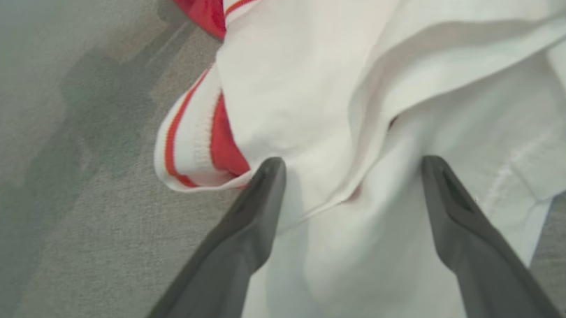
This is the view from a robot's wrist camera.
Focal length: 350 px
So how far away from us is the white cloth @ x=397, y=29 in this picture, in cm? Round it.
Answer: Approx. 9 cm.
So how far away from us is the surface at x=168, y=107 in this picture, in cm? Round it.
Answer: Approx. 21 cm.
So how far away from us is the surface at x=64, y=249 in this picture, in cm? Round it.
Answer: Approx. 21 cm.
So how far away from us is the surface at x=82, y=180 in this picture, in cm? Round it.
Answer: Approx. 22 cm.
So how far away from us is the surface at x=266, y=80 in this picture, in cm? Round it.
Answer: Approx. 12 cm.
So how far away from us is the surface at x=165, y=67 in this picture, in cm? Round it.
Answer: Approx. 22 cm.
